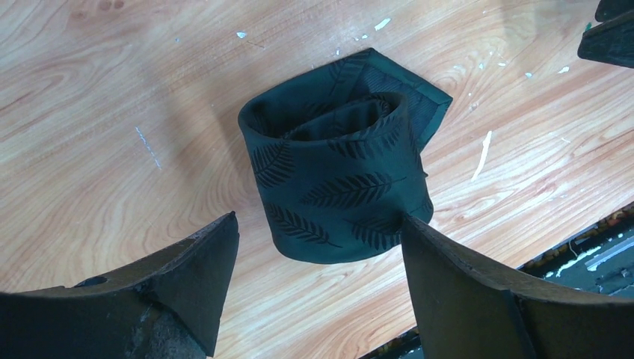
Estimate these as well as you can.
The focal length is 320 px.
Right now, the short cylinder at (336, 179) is 1.1 in from the gripper tips.
